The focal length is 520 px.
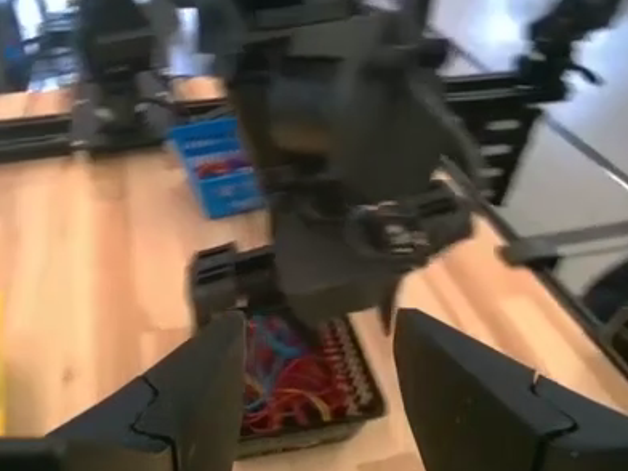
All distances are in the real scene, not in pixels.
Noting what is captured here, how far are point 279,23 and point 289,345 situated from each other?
9.53 inches

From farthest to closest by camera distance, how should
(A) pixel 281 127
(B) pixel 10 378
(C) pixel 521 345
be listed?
(C) pixel 521 345 > (B) pixel 10 378 > (A) pixel 281 127

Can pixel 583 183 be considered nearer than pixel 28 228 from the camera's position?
No

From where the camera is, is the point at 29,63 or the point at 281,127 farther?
the point at 29,63

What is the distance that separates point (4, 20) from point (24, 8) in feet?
1.511

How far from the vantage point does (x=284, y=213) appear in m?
0.295

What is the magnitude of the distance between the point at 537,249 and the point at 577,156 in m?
2.099

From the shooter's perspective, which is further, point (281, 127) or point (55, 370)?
point (55, 370)

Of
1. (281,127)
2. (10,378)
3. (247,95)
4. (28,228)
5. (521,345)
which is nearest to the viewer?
(281,127)

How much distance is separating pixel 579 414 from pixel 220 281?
0.278 metres

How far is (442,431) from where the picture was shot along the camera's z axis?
0.084 metres

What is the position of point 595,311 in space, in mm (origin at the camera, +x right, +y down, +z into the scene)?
(253, 69, 483)

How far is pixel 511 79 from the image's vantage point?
79.7 centimetres

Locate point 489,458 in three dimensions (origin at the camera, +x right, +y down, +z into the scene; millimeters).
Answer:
(24, 30, 71)

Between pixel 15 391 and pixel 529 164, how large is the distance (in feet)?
7.483

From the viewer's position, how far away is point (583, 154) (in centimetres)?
238.3

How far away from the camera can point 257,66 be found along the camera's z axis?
0.249m

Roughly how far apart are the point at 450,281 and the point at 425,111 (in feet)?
0.988

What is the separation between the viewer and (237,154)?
1.983 ft

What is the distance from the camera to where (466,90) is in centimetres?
76.9

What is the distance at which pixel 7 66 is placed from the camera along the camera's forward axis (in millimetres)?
1895

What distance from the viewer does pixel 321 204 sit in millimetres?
283

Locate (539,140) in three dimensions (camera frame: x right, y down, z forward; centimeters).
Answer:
(103.3, -44.0, 246.5)
